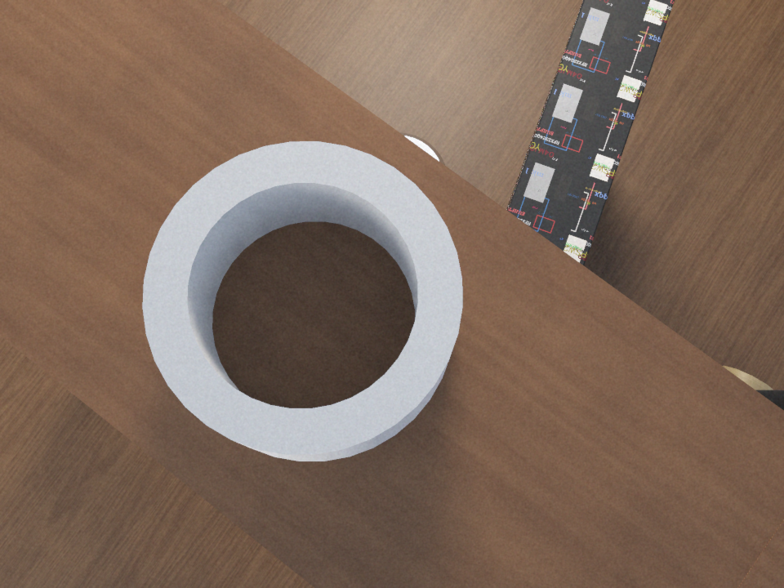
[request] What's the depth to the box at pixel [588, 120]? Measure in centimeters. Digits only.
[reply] 62.8
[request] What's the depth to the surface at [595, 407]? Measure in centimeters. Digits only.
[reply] 38.3
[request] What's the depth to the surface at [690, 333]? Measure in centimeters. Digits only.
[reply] 89.3
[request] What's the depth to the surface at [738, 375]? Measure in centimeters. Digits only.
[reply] 76.5
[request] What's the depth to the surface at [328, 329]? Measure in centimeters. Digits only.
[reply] 38.9
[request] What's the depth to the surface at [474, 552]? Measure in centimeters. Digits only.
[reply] 37.2
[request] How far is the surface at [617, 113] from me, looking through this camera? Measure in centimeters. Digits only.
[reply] 62.9
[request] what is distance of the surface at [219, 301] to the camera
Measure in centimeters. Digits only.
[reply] 39.1
